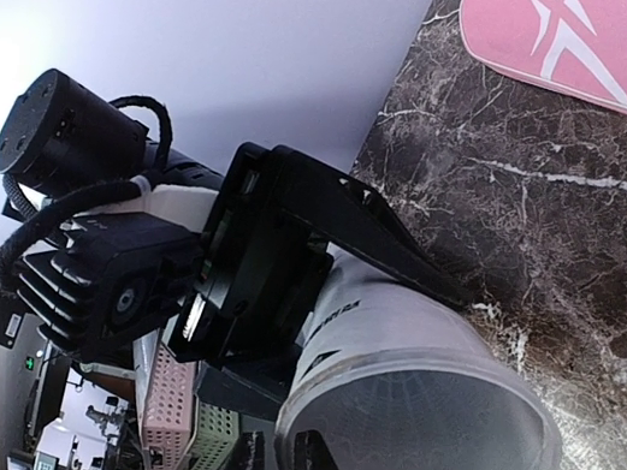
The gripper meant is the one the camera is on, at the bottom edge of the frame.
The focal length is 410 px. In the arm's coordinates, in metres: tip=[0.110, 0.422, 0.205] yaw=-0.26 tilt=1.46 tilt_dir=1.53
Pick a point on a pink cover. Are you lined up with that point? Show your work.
Pink cover: at (575, 22)
Spot straight below the gripper: (443, 466)
Gap right in the image ≈ 0.186 m
Gap up in the image ≈ 0.274 m
Image right, in the arm's axes = (cos(yaw), sin(yaw)) = (cos(-0.26), sin(-0.26)) = (0.966, -0.257)
Image up, in the arm's axes = (-sin(yaw), cos(yaw)) = (0.257, 0.966)
Move = gap right * image right + gap up * image up = 0.186 * (0.966, -0.257) + 0.274 * (0.257, 0.966) = (0.250, 0.217) m
Target = tip + move = (0.110, 0.422) + (0.250, 0.217) = (0.360, 0.639) m
Length of the move = sqrt(0.250^2 + 0.217^2) = 0.331 m
Lined up (within 0.02 m)? 0.331 >= 0.02, so no
